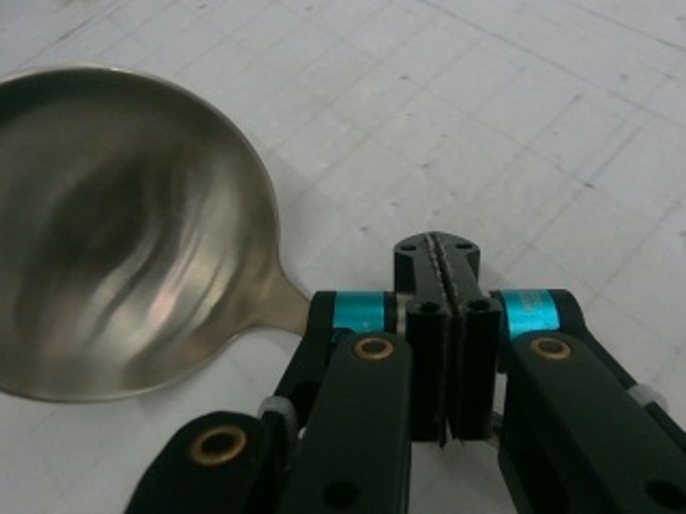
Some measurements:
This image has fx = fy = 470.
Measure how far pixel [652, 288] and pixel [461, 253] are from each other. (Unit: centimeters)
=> Straight line: 4.9 cm.
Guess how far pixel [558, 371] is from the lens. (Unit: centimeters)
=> I'd estimate 5.9 cm.
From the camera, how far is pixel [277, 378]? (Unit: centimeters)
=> I'd estimate 10.8 cm.
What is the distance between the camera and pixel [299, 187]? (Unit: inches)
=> Roughly 5.4 in.
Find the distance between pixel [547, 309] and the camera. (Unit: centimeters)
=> It's about 7.6 cm away.
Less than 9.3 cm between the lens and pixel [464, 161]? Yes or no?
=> No.
